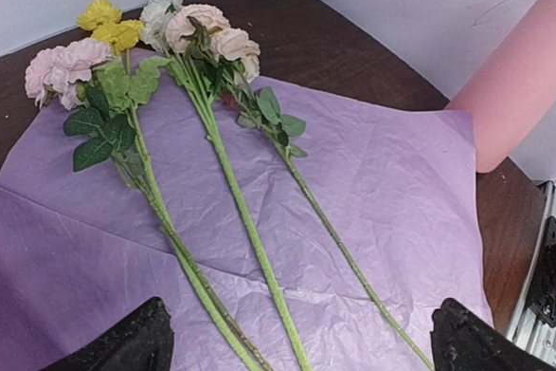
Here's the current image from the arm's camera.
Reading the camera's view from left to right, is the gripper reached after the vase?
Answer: No.
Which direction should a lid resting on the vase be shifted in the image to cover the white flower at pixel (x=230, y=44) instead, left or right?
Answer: Left.
